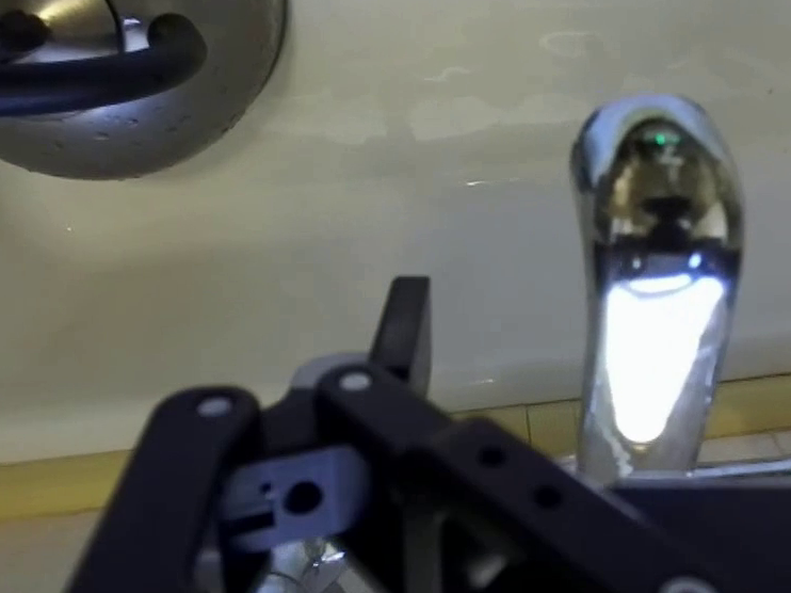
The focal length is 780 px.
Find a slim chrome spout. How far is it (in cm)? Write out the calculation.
Pixel: (655, 285)
Edge pixels: (587, 290), (736, 287)
Span in pixels = √((736 - 587)² + (290 - 287)²) = 149 px
Actual span ≈ 2.7 cm
Depth = focal length × actual span / span in pixels = 780 × 2.7 / 149 = 14.1 cm
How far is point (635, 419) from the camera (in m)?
0.157
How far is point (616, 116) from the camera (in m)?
0.145
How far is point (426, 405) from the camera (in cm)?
10.8
